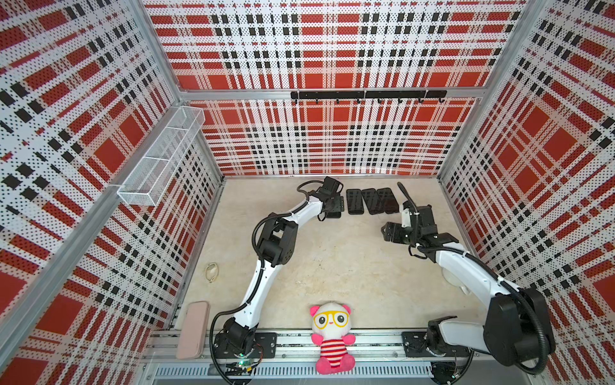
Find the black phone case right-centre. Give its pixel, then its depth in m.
(372, 198), 1.121 m
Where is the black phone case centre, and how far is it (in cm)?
(354, 196), 113.1 cm
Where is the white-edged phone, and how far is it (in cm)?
(388, 199), 115.7 cm
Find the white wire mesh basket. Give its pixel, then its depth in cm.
(145, 185), 69.3 cm
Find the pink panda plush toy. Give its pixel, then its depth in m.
(332, 320), 0.722 m
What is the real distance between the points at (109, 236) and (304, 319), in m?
0.620
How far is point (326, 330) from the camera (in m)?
0.719
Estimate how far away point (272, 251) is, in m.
0.651
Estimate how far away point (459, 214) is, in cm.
113.1
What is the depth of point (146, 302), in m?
0.756
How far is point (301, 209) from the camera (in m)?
0.725
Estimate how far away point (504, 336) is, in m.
0.415
